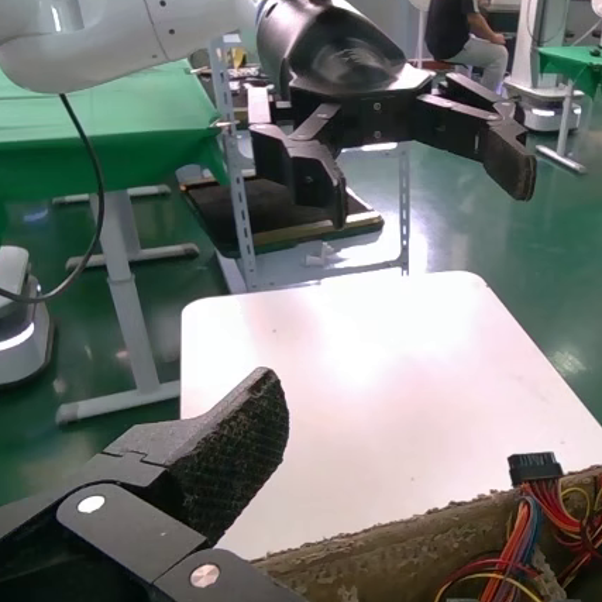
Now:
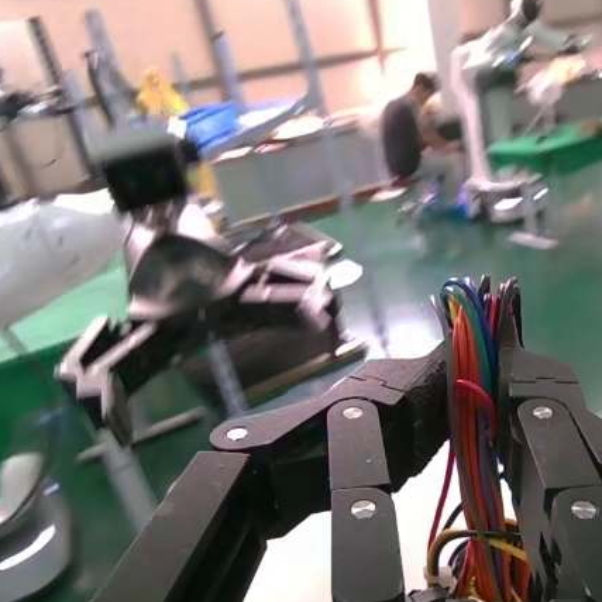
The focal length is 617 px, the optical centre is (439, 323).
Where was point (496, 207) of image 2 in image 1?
[533, 113]
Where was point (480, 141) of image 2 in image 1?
[530, 39]
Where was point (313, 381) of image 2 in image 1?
[319, 241]
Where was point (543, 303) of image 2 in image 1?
[556, 221]
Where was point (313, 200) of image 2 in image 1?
hidden
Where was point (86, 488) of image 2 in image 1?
[69, 295]
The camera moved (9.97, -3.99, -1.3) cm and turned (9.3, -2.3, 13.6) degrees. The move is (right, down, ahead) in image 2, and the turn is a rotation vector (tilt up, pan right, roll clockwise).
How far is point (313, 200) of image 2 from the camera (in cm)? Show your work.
In image 1: hidden, so can't triangulate
Estimated depth ≈ 579.2 cm
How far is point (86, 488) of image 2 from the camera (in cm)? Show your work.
In image 1: (69, 295)
Lens distortion: small
With the camera's turn undone = (69, 295) rotated by (-9.3, 2.3, -13.6) degrees = (111, 479)
Parallax in x = 111 − 86 = 25 px
Pixels from centre = 111 − 439 = -328 px
Depth = (focal length × move right − pixels from centre × move ahead) / parallax = (617 × 9.97 − (-328) × (-1.3)) / 25 = (6151.49 − 426.4) / 25 = 5725.09 / 25 = 229.0 cm
